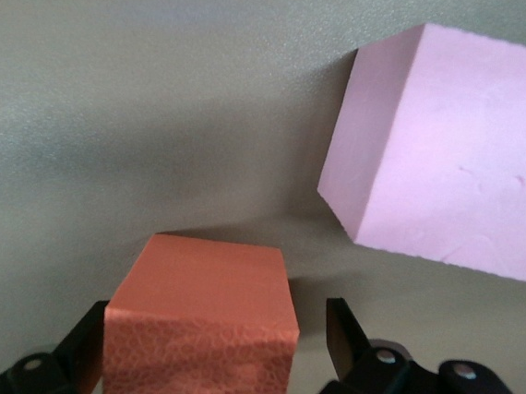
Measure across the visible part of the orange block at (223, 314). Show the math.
Actual span: about 5.9 cm
Opposite edges: (104, 314), (294, 314)
Apparent span = 294 - 104 = 190 px
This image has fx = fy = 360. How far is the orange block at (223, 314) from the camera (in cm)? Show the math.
Depth = focal length * actual span / apparent span = 360 * 5.9 / 190 = 11.2 cm
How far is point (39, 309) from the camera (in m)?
0.174
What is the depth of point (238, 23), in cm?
14.5
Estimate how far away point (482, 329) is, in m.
0.177
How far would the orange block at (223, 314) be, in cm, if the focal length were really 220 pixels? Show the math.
Depth = focal length * actual span / apparent span = 220 * 5.9 / 190 = 6.8 cm
